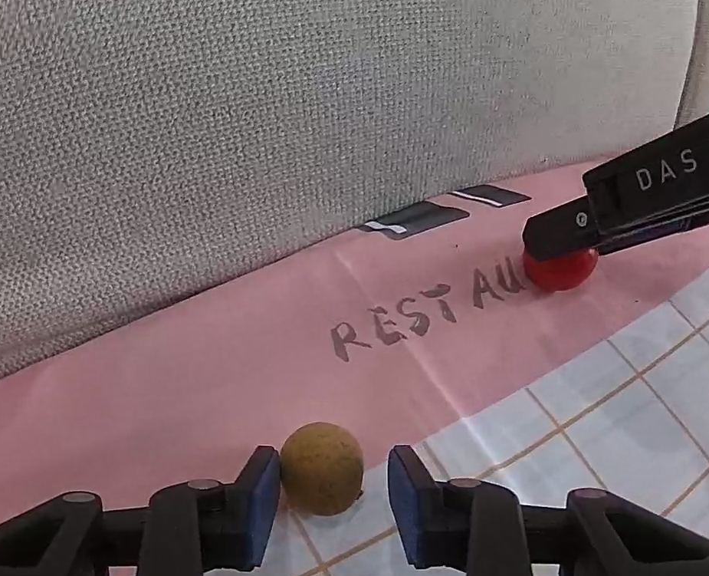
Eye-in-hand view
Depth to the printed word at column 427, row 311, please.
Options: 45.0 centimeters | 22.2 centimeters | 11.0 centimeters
22.2 centimeters
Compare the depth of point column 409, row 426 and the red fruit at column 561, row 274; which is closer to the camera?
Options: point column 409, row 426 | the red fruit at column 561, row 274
point column 409, row 426
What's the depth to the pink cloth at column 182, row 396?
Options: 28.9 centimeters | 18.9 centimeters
18.9 centimeters
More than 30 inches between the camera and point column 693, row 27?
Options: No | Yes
No
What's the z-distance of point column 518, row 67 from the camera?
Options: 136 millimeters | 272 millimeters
272 millimeters
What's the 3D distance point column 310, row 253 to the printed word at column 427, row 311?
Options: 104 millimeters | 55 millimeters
55 millimeters
